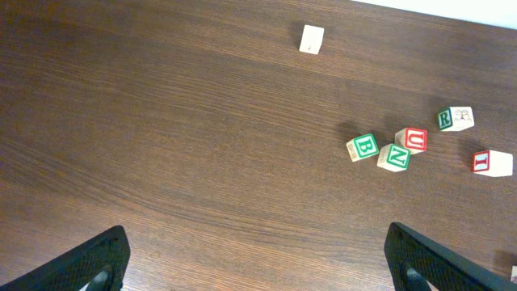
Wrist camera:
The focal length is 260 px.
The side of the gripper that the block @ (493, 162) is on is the right.
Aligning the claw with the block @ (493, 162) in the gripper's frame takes 32.7 cm right and 10.7 cm down.
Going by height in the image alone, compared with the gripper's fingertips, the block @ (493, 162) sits higher.
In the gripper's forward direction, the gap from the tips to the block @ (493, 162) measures 24.6 cm.
